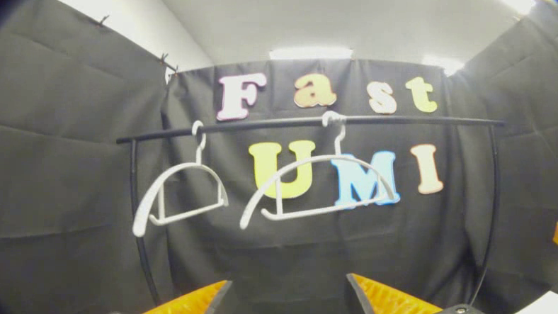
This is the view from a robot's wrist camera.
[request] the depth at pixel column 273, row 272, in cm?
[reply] 95.4cm
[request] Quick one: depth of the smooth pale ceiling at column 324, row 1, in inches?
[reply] 69.5in
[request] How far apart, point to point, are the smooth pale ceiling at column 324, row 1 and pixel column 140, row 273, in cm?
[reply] 283.9cm
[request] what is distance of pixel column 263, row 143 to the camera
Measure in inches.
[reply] 45.7in
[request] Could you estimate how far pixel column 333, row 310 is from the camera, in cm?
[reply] 91.6cm
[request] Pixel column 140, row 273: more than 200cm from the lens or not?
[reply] No
